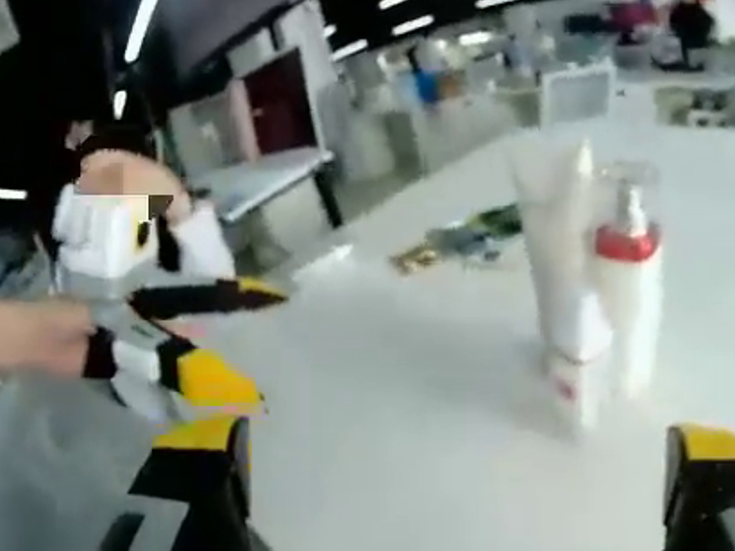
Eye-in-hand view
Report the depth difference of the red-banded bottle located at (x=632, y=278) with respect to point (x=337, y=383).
-17.8 cm

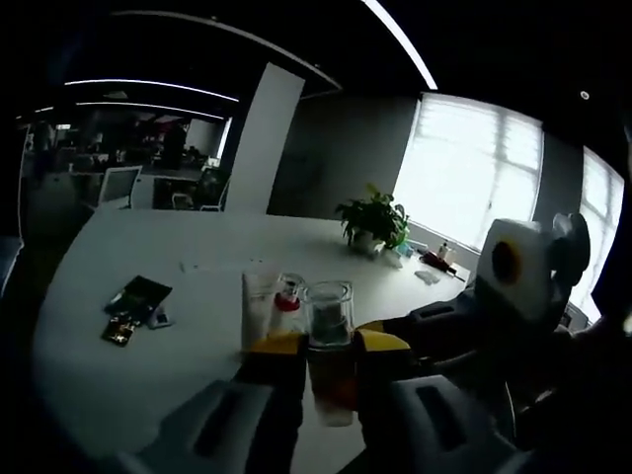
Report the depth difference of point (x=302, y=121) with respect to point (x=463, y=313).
350.1 cm

